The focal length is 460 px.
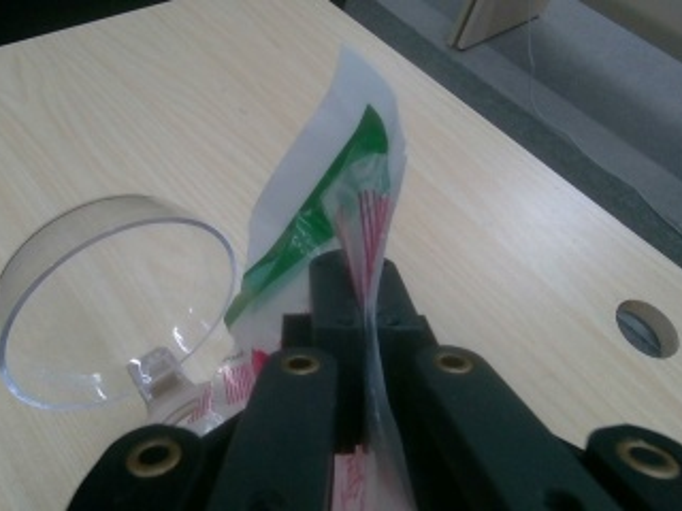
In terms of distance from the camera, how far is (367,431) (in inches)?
3.13

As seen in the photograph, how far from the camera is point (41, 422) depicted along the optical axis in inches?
9.74

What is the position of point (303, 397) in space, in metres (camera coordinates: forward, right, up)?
(0.063, -0.005, -0.019)

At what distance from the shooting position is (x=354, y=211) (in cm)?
11.0

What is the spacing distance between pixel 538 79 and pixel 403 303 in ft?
6.19

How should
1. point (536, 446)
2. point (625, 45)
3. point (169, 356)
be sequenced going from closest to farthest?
point (536, 446)
point (169, 356)
point (625, 45)

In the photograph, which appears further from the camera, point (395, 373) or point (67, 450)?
point (67, 450)

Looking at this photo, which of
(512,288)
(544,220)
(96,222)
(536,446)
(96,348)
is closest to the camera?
(536,446)

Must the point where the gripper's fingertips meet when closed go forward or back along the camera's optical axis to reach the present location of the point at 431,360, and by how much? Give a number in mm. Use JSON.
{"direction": "back", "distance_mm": 41}

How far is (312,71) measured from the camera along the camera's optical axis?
1.531 feet

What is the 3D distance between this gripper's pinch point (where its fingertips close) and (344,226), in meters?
0.01

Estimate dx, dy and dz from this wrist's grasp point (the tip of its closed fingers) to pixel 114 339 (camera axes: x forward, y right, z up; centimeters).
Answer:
(16.8, -14.3, -4.7)

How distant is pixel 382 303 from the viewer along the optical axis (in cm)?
8.9

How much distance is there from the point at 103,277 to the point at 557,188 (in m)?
0.40

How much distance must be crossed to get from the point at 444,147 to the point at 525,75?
4.901ft

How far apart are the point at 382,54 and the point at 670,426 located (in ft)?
1.38

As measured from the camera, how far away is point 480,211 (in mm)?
410

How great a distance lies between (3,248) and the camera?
297mm

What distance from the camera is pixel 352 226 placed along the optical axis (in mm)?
109

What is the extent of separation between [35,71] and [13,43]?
45 mm

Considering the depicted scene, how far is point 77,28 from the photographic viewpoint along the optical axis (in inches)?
16.96

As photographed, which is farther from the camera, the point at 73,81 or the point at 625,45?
the point at 625,45

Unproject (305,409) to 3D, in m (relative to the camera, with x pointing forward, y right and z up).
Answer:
(0.061, -0.005, -0.020)

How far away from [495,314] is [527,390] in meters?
0.06

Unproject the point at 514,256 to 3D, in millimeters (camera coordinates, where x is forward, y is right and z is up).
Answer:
(390, 141, -1)

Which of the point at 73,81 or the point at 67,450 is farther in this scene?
the point at 73,81

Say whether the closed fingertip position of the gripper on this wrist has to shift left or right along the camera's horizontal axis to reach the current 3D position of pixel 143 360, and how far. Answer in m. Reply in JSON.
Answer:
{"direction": "left", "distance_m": 0.077}
